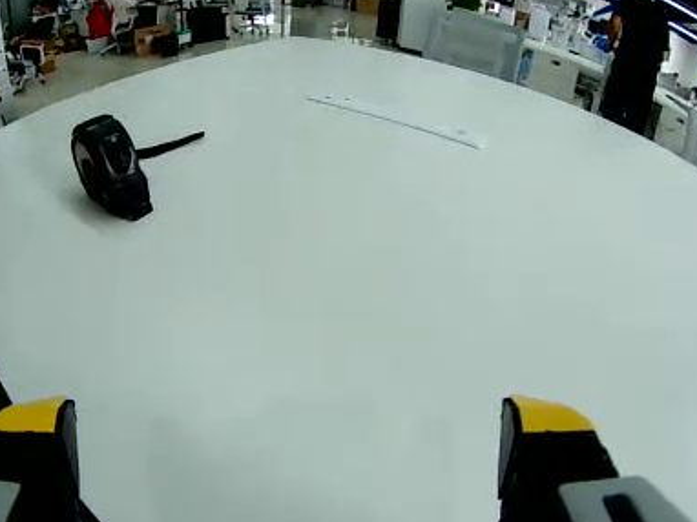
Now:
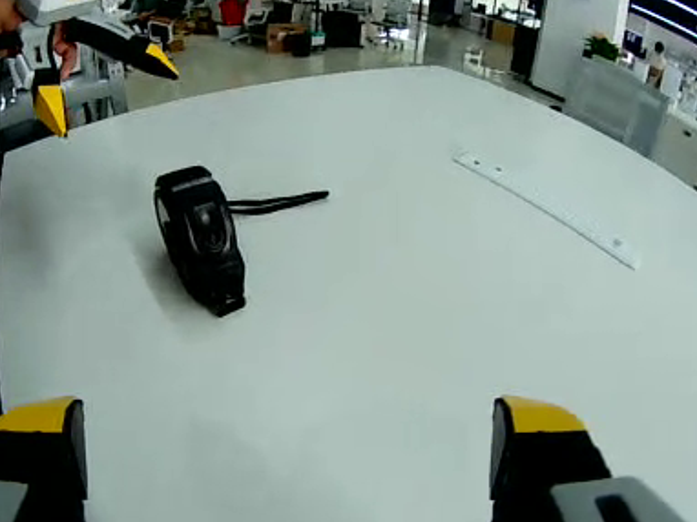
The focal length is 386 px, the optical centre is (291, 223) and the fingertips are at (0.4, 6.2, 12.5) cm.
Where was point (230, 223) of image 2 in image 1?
[132, 150]
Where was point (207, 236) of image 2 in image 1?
[117, 155]
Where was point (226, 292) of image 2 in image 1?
[137, 200]
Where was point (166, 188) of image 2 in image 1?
[82, 131]
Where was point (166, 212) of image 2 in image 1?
[85, 149]
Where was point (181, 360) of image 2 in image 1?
[108, 256]
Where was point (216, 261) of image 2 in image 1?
[126, 177]
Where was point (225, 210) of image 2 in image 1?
[127, 139]
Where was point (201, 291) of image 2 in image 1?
[117, 205]
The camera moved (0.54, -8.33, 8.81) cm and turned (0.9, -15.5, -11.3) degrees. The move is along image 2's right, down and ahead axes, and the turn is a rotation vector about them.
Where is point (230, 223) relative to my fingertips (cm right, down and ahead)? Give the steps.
Same point in image 1: (132, 150)
Lens distortion: too large to triangulate
Depth by eye ≈ 26.9 cm
Right of the camera = (x - centre x) · depth / focal length = (230 - 291) · 26.9 / 386 = -4.3 cm
Down from the camera = (y - centre y) · depth / focal length = (223 - 223) · 26.9 / 386 = 0.0 cm
Offset = (right, down, depth) - fingertips = (-4.3, 0.0, 26.9) - (0.4, 6.2, 12.5) = (-4.7, -6.2, 14.4) cm
Is that point where the fingertips would close? no
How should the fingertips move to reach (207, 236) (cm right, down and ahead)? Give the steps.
Same point in image 1: (117, 155)
Lens distortion: too large to triangulate
Depth by eye ≈ 25.7 cm
Right of the camera = (x - centre x) · depth / focal length = (207 - 291) · 25.7 / 386 = -5.6 cm
Down from the camera = (y - centre y) · depth / focal length = (236 - 223) · 25.7 / 386 = 0.9 cm
Offset = (right, down, depth) - fingertips = (-5.6, 0.9, 25.7) - (0.4, 6.2, 12.5) = (-6.0, -5.3, 13.2) cm
Is that point where the fingertips would close? no
